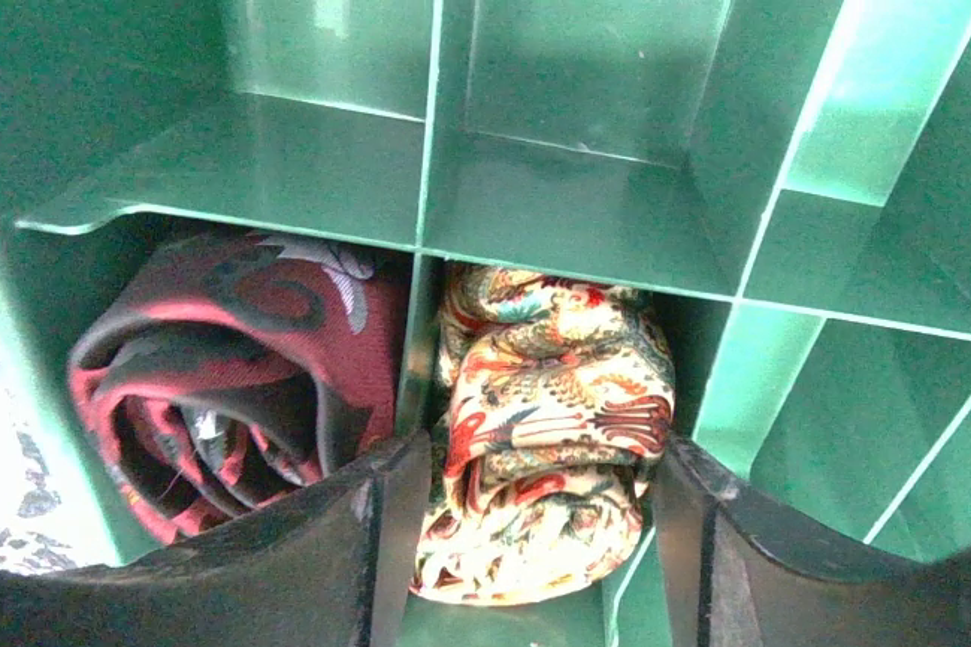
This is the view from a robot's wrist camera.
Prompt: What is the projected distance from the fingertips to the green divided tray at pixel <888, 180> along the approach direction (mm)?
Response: about 68 mm

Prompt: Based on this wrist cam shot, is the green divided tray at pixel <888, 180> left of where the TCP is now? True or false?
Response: false

